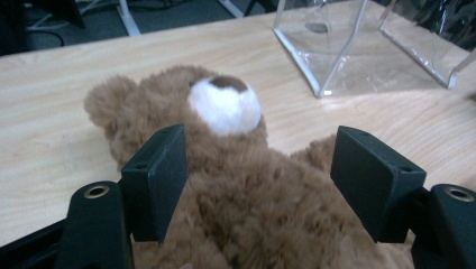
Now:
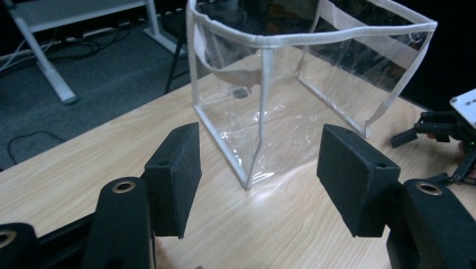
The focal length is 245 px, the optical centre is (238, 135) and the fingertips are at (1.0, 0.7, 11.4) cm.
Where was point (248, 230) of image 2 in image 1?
[315, 126]
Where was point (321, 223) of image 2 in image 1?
[392, 136]
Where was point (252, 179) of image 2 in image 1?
[323, 92]
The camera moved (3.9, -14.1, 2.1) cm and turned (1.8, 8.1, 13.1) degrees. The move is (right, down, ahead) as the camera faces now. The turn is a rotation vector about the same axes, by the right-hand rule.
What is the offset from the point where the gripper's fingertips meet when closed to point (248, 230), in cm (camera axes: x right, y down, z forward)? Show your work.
Same point in image 1: (315, 126)
Lens distortion: small
Without the rotation = (315, 126) rotated by (-1.8, -8.1, -13.1) degrees = (276, 121)
Disparity in y = 121 - 230 = -109 px
Pixels from centre = 121 - 135 = -14 px
Depth = (focal length * move down - pixels from centre * move ahead) / disparity = (245 * (-14.1) - (-14) * 2.1) / (-109) = (-3454.5 - (-29.4)) / (-109) = -3425.1 / (-109) = 31.4 cm
Right of the camera ~ 1.4 cm
Down from the camera ~ 12.3 cm
From the fingertips = (right, down, depth) - fingertips = (1.4, 12.3, 31.4) - (1.0, 0.7, 11.4) = (0.4, 11.6, 20.0) cm
Would closing now pinch that exact spot? no
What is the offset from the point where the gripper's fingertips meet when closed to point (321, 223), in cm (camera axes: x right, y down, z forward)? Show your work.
Same point in image 1: (392, 136)
Lens distortion: small
Without the rotation = (392, 136) rotated by (-1.8, -8.1, -13.1) degrees = (345, 115)
Disparity in y = 115 - 223 = -108 px
Pixels from centre = 115 - 135 = -20 px
Depth = (focal length * move down - pixels from centre * move ahead) / disparity = (245 * (-14.1) - (-20) * 2.1) / (-108) = (-3454.5 - (-42)) / (-108) = -3412.5 / (-108) = 31.6 cm
Right of the camera ~ 10.9 cm
Down from the camera ~ 11.5 cm
From the fingertips = (right, down, depth) - fingertips = (10.9, 11.5, 31.6) - (1.0, 0.7, 11.4) = (9.9, 10.8, 20.2) cm
Would closing now pinch that exact spot? no
